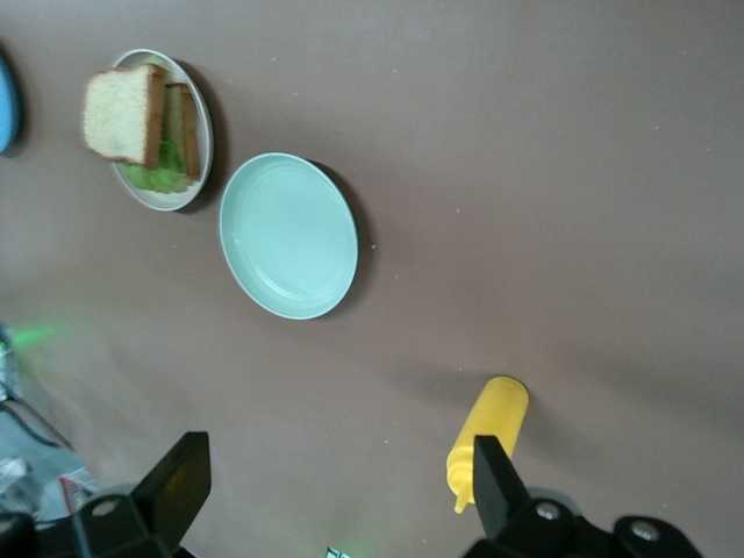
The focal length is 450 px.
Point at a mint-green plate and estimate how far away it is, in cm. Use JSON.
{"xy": [287, 231], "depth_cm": 55.0}
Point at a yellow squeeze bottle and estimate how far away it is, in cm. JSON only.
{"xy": [496, 415], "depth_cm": 40.9}
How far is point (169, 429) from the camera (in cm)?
80.1
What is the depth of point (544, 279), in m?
0.432
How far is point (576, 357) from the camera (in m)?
0.439
